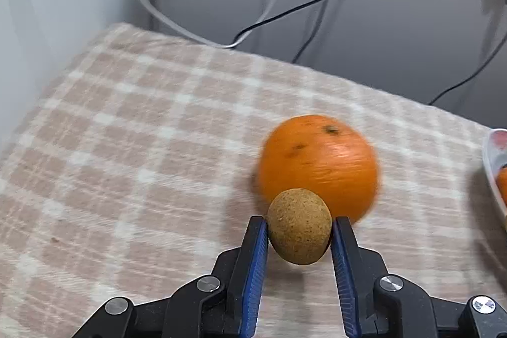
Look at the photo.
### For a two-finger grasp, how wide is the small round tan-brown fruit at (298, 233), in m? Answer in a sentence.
A gripper closing on the small round tan-brown fruit at (298, 233) needs an opening of about 0.025 m.

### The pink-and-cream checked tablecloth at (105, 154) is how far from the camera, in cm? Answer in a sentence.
Seen from the camera, the pink-and-cream checked tablecloth at (105, 154) lies at a depth of 17.1 cm.

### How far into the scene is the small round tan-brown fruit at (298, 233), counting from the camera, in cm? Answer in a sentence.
Seen from the camera, the small round tan-brown fruit at (298, 233) lies at a depth of 11.0 cm.

